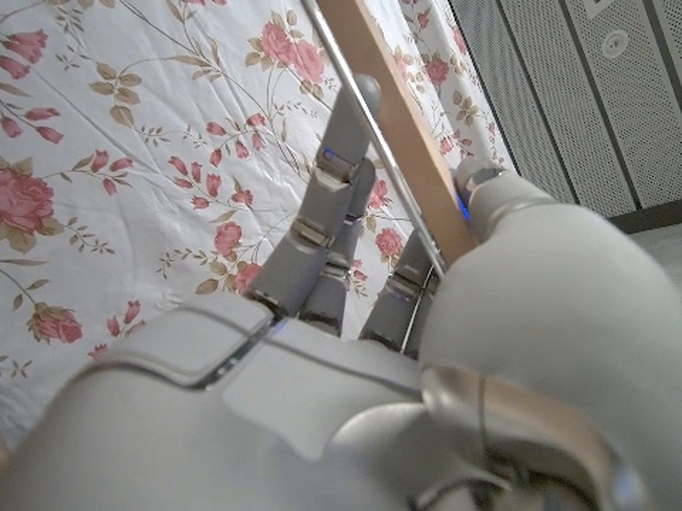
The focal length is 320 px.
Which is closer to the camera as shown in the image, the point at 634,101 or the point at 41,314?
the point at 41,314

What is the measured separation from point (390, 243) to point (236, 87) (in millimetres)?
311

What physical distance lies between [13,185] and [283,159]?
28.3cm

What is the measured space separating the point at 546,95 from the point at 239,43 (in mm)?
1207

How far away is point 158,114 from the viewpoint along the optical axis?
0.445 meters

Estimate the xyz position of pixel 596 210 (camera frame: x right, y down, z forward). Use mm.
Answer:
(1038, -170, 1150)

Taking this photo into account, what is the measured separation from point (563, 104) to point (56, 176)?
4.731 ft

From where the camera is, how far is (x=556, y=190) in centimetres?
126.4

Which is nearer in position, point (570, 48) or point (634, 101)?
point (634, 101)

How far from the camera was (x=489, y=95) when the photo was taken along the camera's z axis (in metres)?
1.370

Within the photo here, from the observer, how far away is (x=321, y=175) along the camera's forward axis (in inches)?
4.52

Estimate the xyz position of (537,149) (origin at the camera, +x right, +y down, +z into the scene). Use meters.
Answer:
(0.854, -0.425, 1.269)

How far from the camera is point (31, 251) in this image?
38.8 centimetres

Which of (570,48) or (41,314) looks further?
(570,48)

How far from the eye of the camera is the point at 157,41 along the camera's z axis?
0.454 m

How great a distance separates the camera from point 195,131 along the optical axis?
457 mm

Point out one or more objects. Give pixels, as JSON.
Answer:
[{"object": "strip", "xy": [385, 131]}]

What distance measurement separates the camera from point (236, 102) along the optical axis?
0.480 meters
